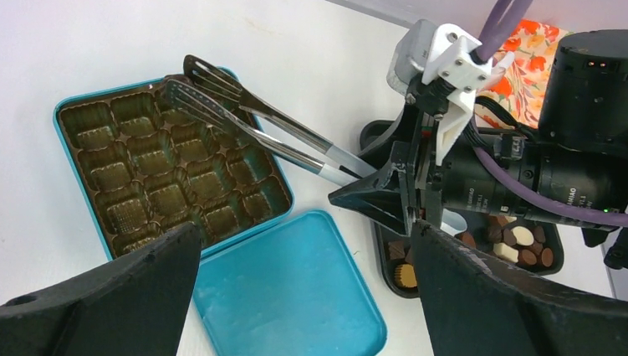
What's the depth of the spot at <193, 105> in this frame, in inches? Return JSON.
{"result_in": 11.5}

Between the spot at <619, 94> and the spot at <149, 14>, which is nearer the lens? Return JSON.
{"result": "spot at <619, 94>"}

Depth estimate for the spot at <351, 110>, please. Use inches. Return JSON.
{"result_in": 20.6}

Say the depth of the spot at <292, 319>. Use inches. Return JSON.
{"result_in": 15.6}

